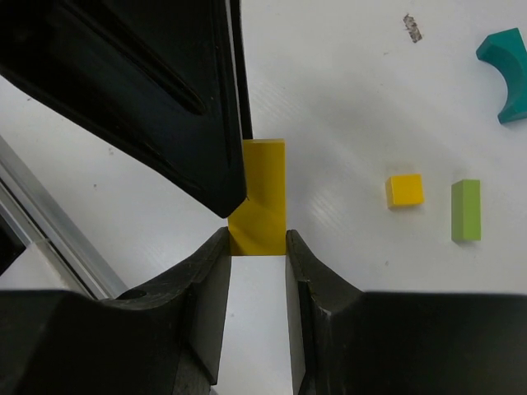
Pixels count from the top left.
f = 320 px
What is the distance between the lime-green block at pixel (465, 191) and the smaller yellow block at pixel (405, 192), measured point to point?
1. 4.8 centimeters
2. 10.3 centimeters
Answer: 1.
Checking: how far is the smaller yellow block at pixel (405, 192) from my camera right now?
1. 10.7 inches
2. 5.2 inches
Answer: 1.
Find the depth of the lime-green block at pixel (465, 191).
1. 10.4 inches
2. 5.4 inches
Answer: 1.
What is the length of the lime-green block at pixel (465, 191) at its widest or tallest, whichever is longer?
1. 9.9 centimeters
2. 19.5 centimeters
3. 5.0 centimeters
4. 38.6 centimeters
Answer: 3.
